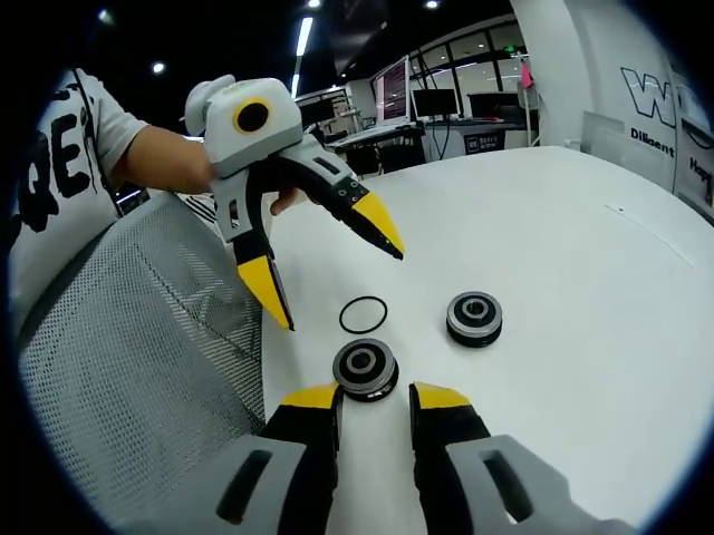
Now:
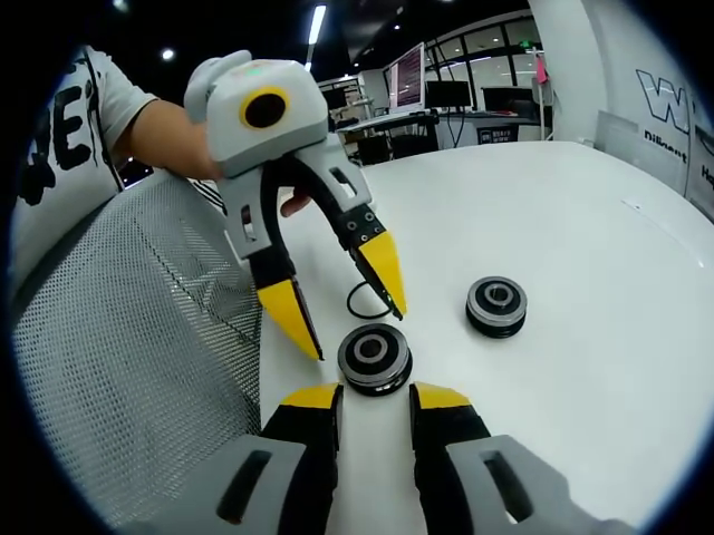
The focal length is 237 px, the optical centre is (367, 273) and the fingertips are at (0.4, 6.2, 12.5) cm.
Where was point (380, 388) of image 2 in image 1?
[372, 395]
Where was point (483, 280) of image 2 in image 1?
[461, 295]
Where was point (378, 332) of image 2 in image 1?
[367, 346]
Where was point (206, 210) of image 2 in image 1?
[203, 232]
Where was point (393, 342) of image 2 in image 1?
[380, 355]
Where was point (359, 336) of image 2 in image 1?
[351, 349]
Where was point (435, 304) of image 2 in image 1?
[418, 318]
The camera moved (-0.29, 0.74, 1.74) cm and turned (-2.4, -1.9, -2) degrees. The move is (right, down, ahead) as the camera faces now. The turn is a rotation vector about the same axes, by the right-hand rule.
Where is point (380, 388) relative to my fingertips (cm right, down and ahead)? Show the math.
In image 1: (372, 395)
Lens distortion: small
With the camera's turn undone = (372, 395) rotated by (2.4, 1.9, 2) degrees = (376, 383)
Shift in y = 383 - 388 = -5 px, too small to triangulate
Depth ≈ 11.8 cm
Right of the camera ≈ 0.7 cm
Down from the camera ≈ 6.3 cm
Offset = (right, down, depth) - fingertips = (0.7, 6.3, 11.8) - (0.4, 6.2, 12.5) = (0.3, 0.1, -0.7) cm
If I closed now, would that point be between the fingertips? yes
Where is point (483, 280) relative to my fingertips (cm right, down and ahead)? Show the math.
In image 1: (461, 295)
Lens distortion: too large to triangulate
Depth ≈ 15.0 cm
Right of the camera ≈ 8.1 cm
Down from the camera ≈ 0.4 cm
Offset = (right, down, depth) - fingertips = (8.1, 0.4, 15.0) - (0.4, 6.2, 12.5) = (7.7, -5.8, 2.5) cm
If I closed now, would that point be between the fingertips? no
